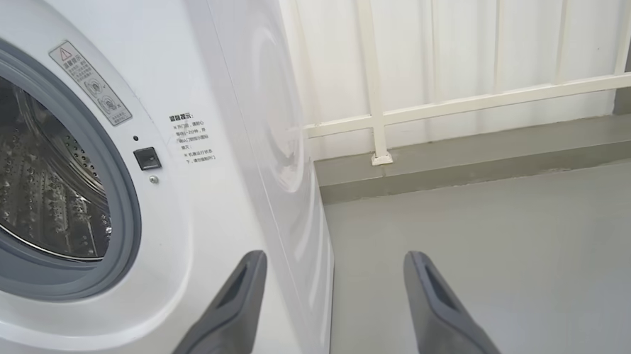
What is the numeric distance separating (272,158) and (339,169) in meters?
0.77

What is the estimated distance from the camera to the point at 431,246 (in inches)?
32.61

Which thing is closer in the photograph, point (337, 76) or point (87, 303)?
point (87, 303)

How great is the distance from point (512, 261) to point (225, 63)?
698 mm

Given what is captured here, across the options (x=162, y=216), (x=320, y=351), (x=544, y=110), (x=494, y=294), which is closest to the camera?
(x=162, y=216)

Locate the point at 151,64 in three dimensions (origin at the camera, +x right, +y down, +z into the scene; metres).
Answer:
(-0.135, -0.093, 0.297)

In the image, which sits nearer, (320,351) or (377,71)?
(320,351)

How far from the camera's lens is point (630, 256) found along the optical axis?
65.6 cm

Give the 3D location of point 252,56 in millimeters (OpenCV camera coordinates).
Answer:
(-70, -135, 405)

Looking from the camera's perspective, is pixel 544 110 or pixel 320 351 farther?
pixel 544 110

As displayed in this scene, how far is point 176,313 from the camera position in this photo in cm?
41.7

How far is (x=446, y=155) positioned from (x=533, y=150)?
248 mm

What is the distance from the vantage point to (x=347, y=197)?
1.11 metres

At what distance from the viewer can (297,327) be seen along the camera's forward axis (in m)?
0.43

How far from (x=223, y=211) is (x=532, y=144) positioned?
1047mm

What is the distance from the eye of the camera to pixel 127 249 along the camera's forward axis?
40.6cm

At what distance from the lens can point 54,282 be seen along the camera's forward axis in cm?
45.3

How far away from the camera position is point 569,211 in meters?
0.83

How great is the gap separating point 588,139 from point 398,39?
635 millimetres

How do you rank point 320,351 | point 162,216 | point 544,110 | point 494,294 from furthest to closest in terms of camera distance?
point 544,110 > point 494,294 > point 320,351 > point 162,216

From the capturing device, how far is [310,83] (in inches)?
42.93

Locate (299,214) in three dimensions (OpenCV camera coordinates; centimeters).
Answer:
(-2.3, 5.9, 53.4)

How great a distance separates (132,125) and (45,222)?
0.39 metres
